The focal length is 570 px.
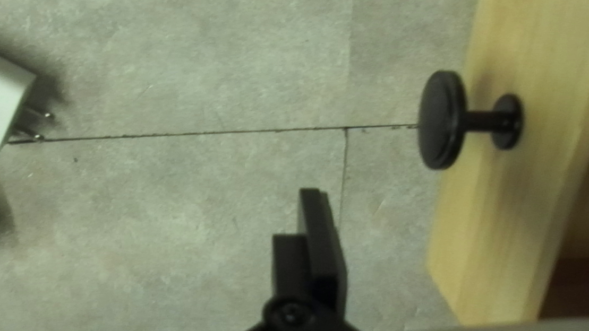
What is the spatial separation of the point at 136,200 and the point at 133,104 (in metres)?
0.055

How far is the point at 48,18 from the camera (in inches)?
10.33

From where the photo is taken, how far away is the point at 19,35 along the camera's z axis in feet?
0.864

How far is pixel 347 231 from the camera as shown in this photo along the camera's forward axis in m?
0.336

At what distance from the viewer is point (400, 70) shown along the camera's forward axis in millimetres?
301

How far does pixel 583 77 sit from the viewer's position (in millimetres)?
148

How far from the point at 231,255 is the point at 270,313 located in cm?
22.9

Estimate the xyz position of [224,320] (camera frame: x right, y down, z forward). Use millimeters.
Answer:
(-44, 97, 349)

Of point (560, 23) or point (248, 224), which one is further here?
point (248, 224)

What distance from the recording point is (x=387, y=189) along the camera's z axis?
328 mm

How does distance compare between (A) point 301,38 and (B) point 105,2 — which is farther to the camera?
(A) point 301,38

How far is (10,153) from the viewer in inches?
11.17

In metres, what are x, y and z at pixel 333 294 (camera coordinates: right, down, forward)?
(0.008, 0.026, 0.112)

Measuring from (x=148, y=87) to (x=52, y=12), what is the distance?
5.5 cm

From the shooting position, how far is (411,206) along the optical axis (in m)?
0.336

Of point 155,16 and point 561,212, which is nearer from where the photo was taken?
point 561,212

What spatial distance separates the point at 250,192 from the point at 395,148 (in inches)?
3.29

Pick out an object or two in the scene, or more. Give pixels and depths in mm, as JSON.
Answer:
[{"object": "partly open drawer", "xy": [555, 44], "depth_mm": 159}]
